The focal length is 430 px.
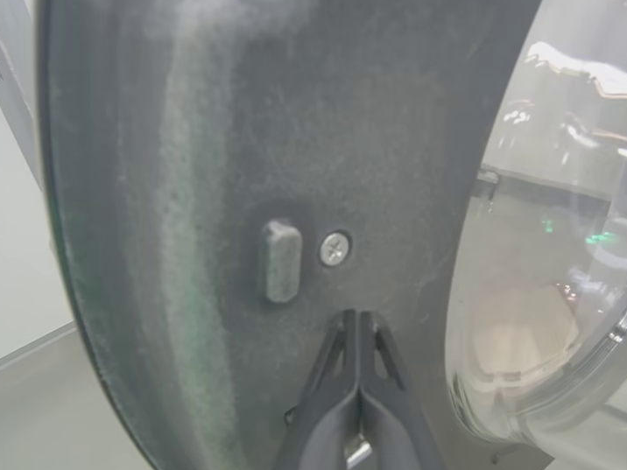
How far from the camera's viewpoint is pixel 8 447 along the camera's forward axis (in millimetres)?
604

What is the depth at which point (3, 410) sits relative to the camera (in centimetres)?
66.3

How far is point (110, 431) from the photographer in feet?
1.99

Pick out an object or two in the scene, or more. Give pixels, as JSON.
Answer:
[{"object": "washing machine door", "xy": [284, 115]}]

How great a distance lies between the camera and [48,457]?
584mm

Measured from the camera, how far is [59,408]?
65.0 centimetres

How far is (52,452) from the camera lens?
59.0cm
